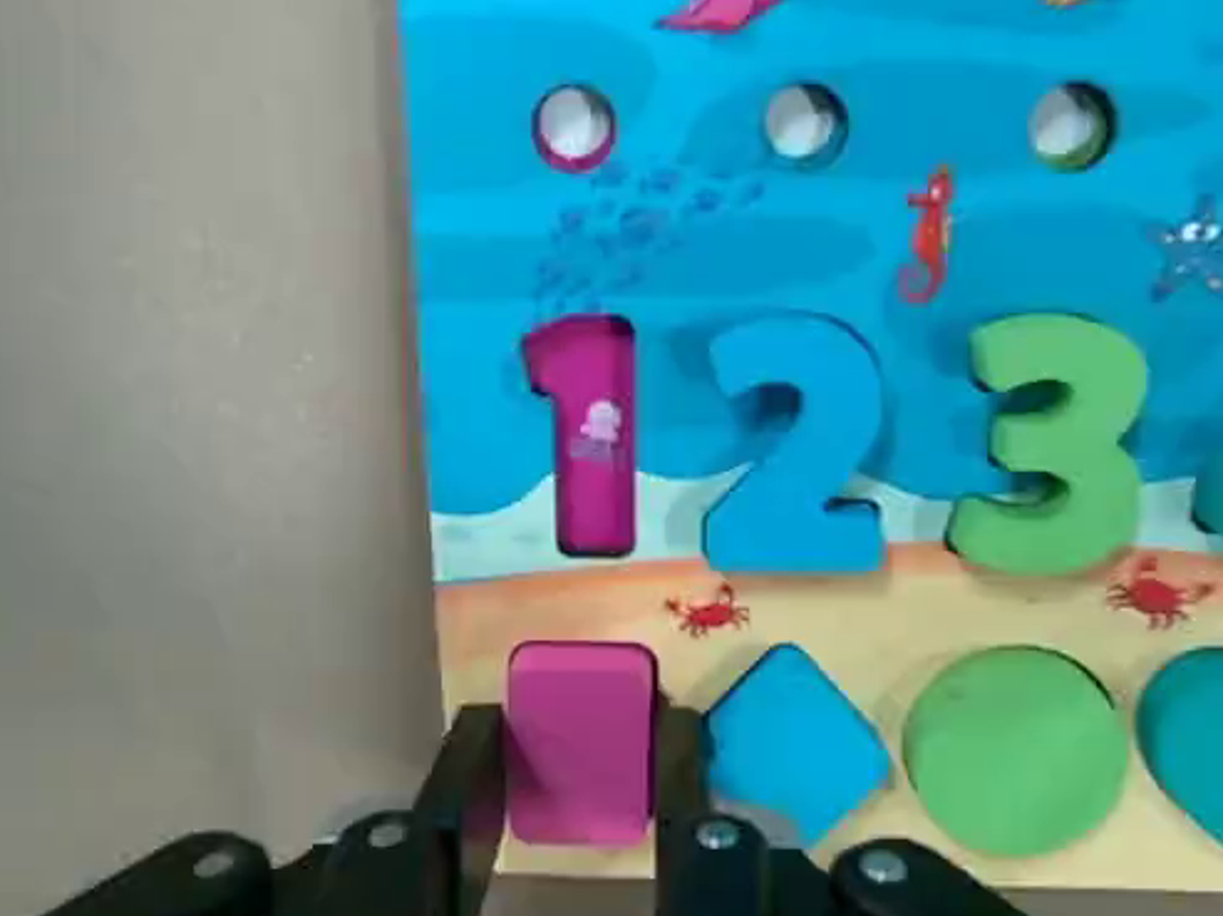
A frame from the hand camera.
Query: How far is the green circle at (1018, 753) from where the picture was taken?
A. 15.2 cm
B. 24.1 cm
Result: A.
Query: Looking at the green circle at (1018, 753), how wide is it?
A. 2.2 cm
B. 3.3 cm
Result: B.
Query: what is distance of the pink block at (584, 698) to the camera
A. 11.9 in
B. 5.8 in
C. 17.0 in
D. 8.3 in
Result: B.
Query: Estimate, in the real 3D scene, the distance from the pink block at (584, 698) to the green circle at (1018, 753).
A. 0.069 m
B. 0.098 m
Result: A.
